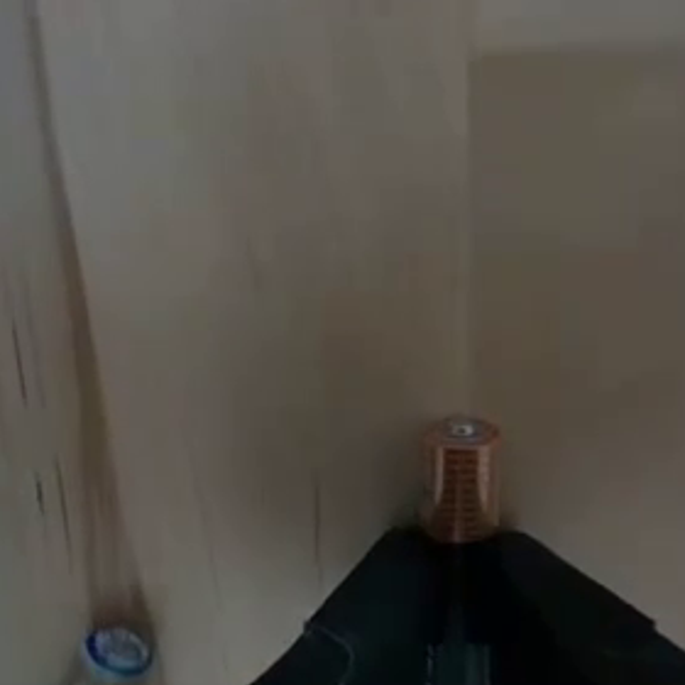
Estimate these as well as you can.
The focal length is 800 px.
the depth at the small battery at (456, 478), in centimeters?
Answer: 9.7 centimeters
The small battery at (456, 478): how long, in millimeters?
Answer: 16 millimeters
